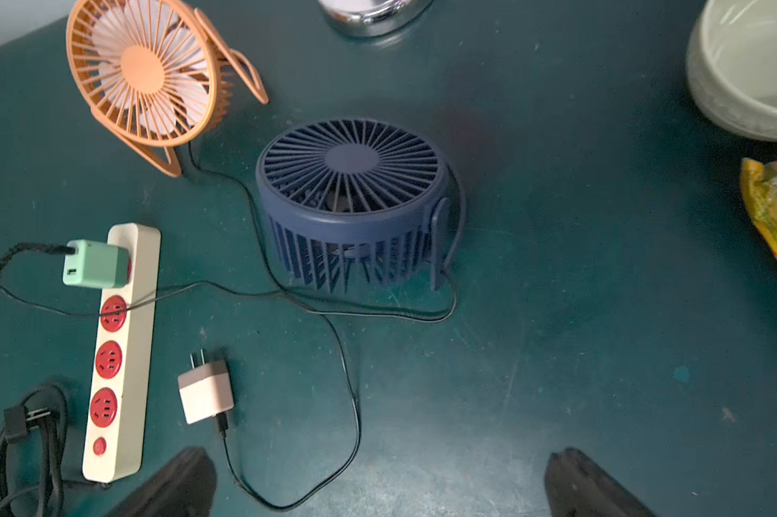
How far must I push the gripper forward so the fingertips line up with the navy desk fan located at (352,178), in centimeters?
16.5 cm

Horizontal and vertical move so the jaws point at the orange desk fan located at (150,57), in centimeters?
left: 20.8 cm, up: 10.7 cm

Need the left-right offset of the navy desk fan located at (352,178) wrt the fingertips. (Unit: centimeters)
left: 1.5 cm

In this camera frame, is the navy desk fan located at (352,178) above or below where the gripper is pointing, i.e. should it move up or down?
up

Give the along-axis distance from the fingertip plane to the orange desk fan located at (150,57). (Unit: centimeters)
30.4 cm

